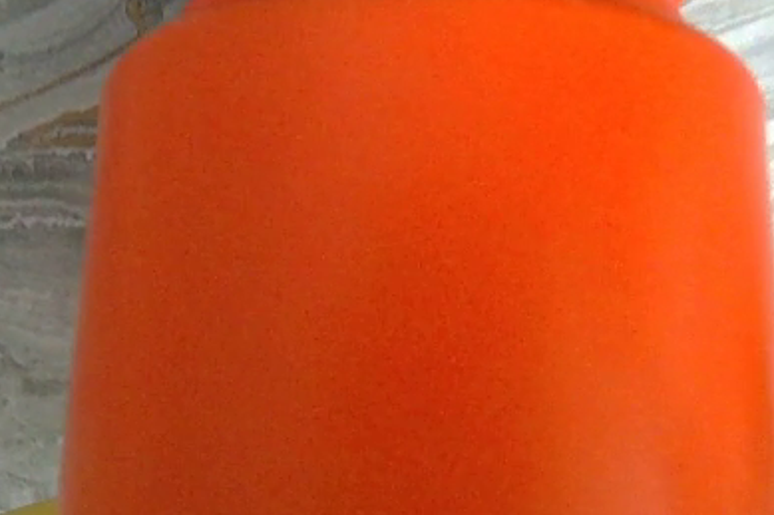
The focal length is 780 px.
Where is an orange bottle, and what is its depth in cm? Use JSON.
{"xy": [428, 410], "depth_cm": 4.9}
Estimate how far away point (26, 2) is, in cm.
10.2
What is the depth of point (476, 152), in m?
0.052
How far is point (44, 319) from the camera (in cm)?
11.1
